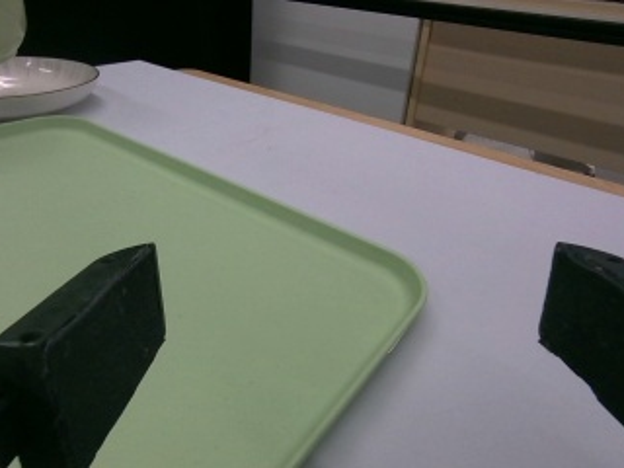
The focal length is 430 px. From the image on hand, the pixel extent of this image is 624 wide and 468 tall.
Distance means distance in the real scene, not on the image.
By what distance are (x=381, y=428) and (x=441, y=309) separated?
0.079 metres

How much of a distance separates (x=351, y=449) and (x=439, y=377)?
0.052 m

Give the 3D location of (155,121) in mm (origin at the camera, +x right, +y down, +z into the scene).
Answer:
(-160, -114, 431)

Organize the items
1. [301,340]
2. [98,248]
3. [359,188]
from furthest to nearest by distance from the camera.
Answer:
1. [359,188]
2. [98,248]
3. [301,340]

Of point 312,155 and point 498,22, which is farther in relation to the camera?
point 498,22

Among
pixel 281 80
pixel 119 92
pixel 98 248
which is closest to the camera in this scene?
pixel 98 248

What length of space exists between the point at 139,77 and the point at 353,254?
490 mm

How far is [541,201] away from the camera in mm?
334

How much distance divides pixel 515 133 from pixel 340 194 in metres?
1.195

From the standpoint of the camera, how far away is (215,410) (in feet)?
0.520

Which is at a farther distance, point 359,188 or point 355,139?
point 355,139

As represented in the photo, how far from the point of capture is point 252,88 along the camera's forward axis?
62.8cm

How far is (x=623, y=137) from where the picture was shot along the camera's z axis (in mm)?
1143

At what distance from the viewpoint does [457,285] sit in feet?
0.769

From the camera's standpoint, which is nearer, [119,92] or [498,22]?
[119,92]

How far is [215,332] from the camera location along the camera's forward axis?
192 millimetres

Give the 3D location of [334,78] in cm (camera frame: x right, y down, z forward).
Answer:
(8.5, -58.5, 159.5)

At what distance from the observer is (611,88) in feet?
3.661

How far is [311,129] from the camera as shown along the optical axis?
1.452 ft

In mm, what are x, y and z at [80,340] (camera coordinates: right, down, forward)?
(-34, 16, 62)

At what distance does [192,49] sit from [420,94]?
0.752 m

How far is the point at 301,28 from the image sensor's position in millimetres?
1591

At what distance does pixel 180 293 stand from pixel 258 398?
74 millimetres
